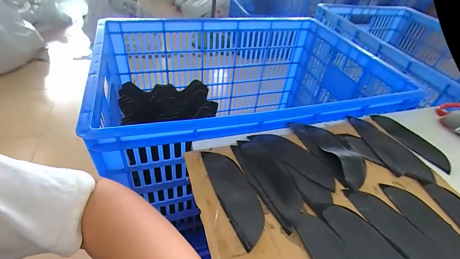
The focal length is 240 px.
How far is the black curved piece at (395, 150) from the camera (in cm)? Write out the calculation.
Edge pixels: (350, 116), (424, 182)
True size ≈ 16.4 cm
Size in pixels = sqrt((424 - 350)^2 + (182 - 116)^2) = 99 px
Distance from the camera = focal length * true size / size in pixels = 240 * 16.4 / 99 = 39.8 cm
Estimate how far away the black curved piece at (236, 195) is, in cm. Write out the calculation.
Edge pixels: (202, 151), (251, 249)
True size ≈ 14.1 cm
Size in pixels = sqrt((251 - 202)^2 + (249 - 151)^2) = 110 px
Distance from the camera = focal length * true size / size in pixels = 240 * 14.1 / 110 = 30.8 cm
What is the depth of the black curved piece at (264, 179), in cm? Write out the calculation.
Edge pixels: (232, 145), (292, 230)
True size ≈ 14.1 cm
Size in pixels = sqrt((292 - 232)^2 + (230 - 145)^2) = 104 px
Distance from the camera = focal length * true size / size in pixels = 240 * 14.1 / 104 = 32.5 cm
